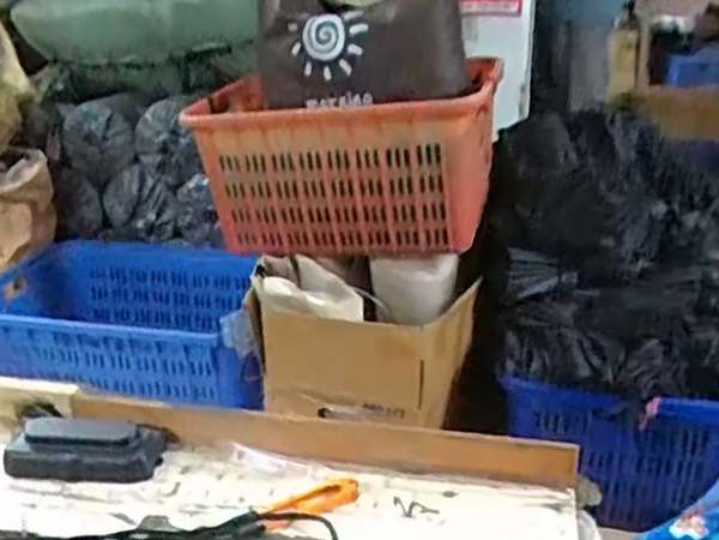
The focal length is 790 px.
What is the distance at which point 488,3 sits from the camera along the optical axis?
5.378ft

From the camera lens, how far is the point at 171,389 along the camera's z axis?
1476 millimetres

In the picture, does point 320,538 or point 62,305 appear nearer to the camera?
point 320,538

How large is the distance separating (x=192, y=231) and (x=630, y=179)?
38.74 inches

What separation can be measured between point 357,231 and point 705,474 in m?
0.73

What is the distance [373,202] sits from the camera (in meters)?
1.44

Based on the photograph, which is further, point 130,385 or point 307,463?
point 130,385

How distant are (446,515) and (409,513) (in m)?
0.02

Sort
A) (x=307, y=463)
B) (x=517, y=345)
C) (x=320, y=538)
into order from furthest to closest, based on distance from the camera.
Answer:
(x=517, y=345) → (x=307, y=463) → (x=320, y=538)

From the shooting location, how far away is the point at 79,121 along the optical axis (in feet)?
6.03

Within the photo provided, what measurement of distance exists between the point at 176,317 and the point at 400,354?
0.75m

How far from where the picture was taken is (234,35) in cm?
182.7

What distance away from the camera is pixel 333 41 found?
135.4 cm

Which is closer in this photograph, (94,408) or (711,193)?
(94,408)

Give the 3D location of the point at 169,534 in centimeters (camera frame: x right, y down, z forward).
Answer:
(-11.9, 16.6, 49.4)

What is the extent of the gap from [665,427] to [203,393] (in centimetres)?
81.3

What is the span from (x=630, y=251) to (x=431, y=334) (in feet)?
1.28

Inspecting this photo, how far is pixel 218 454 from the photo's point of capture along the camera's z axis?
1.873ft

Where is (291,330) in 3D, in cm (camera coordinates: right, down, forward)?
(-11.9, 10.6, 138.8)

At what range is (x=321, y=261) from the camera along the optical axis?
1533 mm

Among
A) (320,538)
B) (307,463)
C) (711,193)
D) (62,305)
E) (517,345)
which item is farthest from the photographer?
(711,193)

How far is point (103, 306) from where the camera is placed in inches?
74.89

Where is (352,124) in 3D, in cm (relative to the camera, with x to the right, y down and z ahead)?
(-1.2, -25.3, 137.5)
